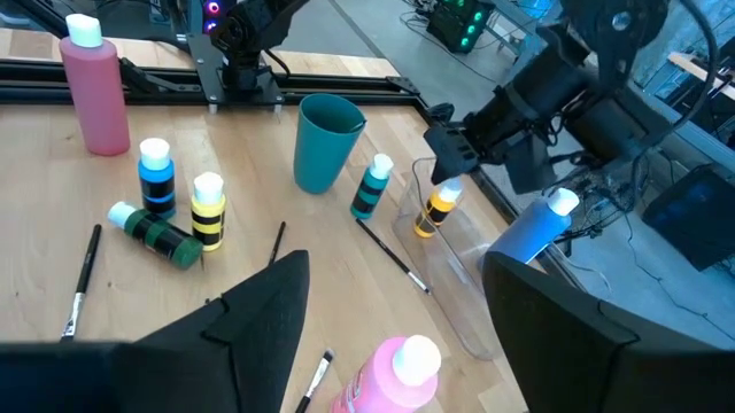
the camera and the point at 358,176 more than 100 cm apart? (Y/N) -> N
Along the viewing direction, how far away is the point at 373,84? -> About 78.7 cm
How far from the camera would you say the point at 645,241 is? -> About 237.9 cm
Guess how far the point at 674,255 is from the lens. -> About 237.4 cm
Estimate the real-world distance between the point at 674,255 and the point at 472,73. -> About 203.5 cm
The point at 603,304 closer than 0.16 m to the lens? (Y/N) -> Y
